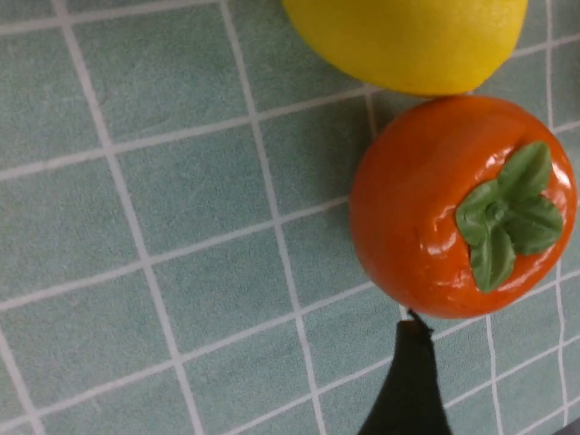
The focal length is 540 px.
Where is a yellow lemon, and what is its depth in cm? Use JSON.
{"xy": [422, 47], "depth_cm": 15.8}
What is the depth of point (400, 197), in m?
0.171
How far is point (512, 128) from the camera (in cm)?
17.7
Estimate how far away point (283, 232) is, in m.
0.207
